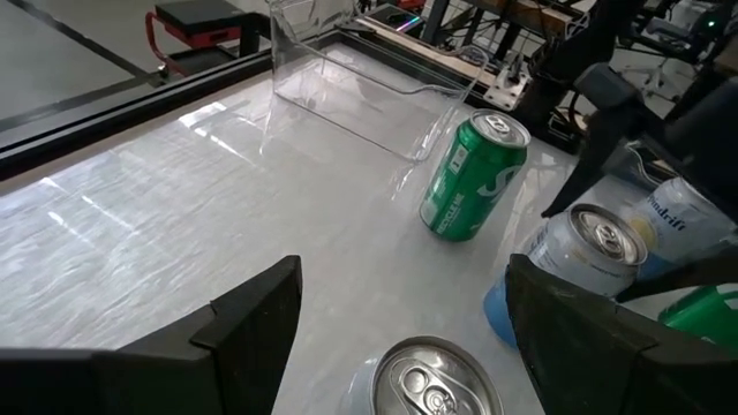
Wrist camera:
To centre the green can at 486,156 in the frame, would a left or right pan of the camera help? Right.
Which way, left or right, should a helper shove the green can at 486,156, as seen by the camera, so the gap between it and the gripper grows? Right.
